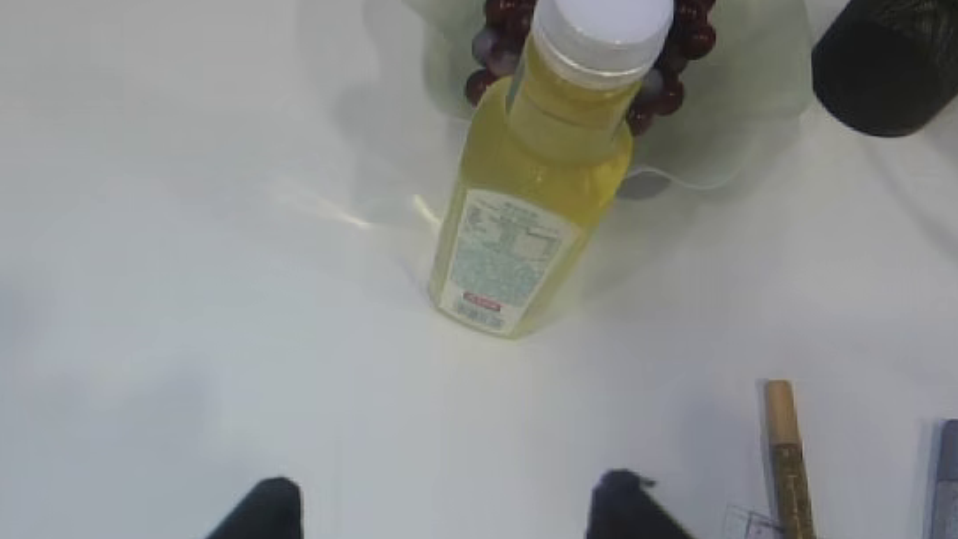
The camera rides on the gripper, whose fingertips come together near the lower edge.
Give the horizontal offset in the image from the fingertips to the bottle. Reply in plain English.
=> Measured sideways from the fingers, the position of the bottle is 3.7 centimetres to the right.
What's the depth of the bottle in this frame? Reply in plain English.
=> In camera coordinates, the bottle has a depth of 30.2 centimetres.
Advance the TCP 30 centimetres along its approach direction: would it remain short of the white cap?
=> no
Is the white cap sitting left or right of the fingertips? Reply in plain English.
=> To grasp the white cap, the jaws have to slide right.
